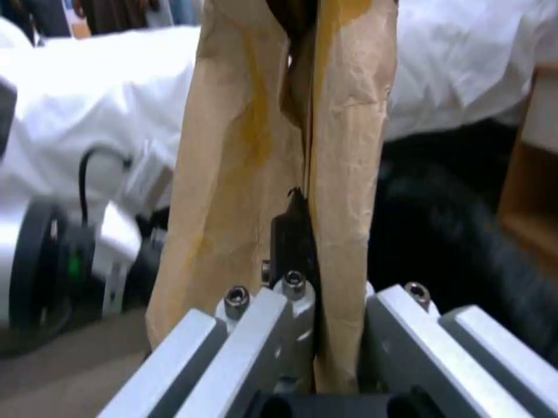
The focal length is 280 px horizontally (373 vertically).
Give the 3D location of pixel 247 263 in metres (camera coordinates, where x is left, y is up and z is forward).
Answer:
(0.015, -0.019, 0.135)

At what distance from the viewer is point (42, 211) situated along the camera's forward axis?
195 millimetres

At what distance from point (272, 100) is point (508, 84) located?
2.844 ft

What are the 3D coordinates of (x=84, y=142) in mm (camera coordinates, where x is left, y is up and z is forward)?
(382, 99, 552)

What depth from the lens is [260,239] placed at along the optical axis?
0.137 meters

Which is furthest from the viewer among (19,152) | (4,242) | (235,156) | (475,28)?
(475,28)

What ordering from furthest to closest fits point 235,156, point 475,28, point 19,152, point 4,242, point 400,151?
1. point 400,151
2. point 475,28
3. point 19,152
4. point 4,242
5. point 235,156

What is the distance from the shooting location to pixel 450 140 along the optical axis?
0.929 m

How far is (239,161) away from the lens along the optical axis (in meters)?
0.134

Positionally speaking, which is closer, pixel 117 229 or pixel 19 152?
pixel 117 229

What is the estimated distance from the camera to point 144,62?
0.610m

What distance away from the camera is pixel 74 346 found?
892 mm

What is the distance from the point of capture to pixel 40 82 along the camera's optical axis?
1.839ft

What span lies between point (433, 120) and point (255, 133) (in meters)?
0.782

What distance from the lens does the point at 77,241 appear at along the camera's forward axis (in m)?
0.200

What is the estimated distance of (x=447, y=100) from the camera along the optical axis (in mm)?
742

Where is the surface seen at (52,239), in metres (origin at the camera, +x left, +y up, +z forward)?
(0.155, -0.015, 0.191)

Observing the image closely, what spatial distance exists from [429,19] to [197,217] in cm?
82.5

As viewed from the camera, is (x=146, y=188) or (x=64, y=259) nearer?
(x=64, y=259)

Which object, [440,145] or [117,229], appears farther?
[440,145]

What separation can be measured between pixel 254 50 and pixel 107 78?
58.3 cm

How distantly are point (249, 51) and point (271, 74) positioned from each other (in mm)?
14

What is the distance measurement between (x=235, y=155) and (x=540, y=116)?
1019 millimetres
